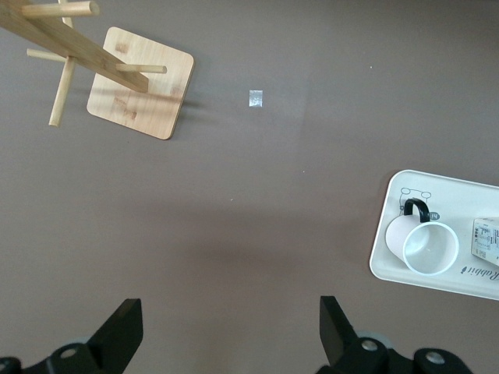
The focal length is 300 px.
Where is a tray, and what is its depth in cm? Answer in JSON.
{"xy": [456, 202], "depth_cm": 57.7}
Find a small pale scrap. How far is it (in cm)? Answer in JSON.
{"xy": [255, 95], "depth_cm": 55.6}
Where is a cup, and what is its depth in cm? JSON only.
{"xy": [426, 245], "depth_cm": 58.6}
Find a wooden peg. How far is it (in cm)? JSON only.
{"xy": [158, 69], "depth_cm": 39.3}
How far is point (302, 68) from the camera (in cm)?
54.9
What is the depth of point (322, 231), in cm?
58.9
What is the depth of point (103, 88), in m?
0.552
